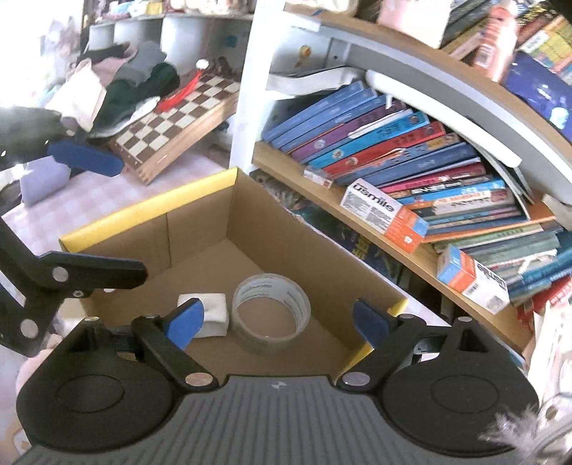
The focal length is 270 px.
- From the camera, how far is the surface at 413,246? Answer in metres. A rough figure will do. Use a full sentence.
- Seen from the camera, the surface at 413,246 lies at a depth of 0.38 m.
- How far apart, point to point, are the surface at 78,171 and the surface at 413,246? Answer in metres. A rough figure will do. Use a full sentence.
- The direct distance between the surface at 78,171 and the surface at 413,246 works out to 0.63 m.
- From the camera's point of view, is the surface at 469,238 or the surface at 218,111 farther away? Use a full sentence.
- Between the surface at 218,111 and the surface at 469,238, the object deeper in the scene is the surface at 218,111.
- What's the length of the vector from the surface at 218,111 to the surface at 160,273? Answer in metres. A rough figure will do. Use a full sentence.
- Taking depth into account, the surface at 218,111 and the surface at 160,273 are 0.32 m apart.
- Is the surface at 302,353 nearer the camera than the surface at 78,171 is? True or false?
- true
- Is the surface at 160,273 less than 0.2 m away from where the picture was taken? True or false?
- false
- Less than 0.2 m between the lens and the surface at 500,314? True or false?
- false
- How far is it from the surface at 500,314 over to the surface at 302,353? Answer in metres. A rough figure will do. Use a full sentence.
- The distance of the surface at 500,314 from the surface at 302,353 is about 0.37 m.
